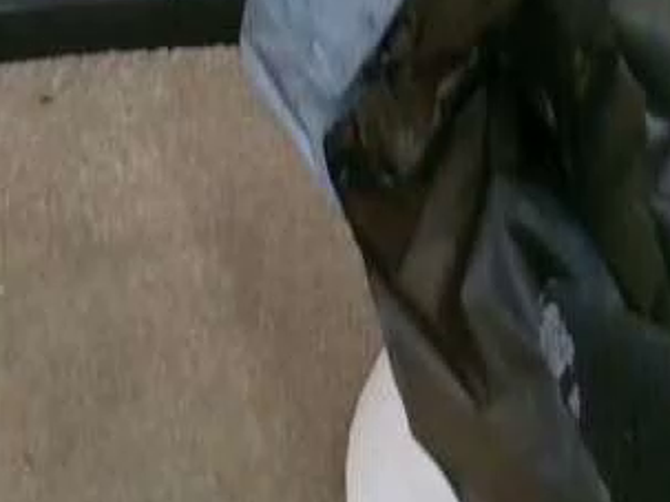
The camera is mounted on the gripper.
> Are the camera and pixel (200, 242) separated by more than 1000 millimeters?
Nope
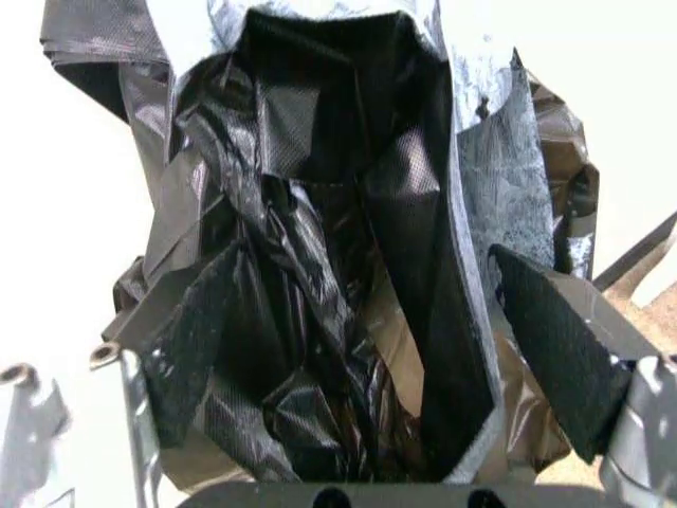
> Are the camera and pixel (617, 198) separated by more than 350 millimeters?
Yep
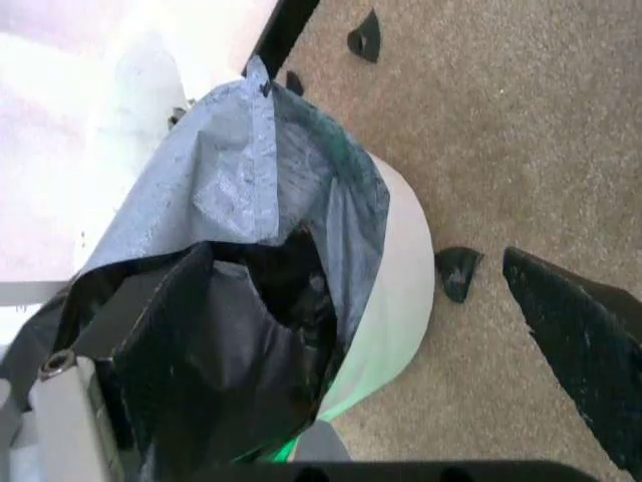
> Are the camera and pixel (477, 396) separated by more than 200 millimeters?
Yep
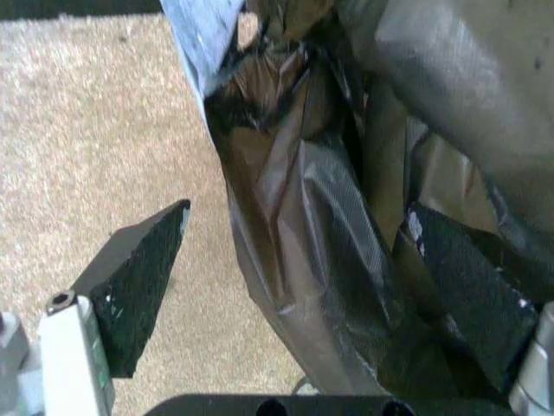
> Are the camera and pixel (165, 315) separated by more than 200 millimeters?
Yep
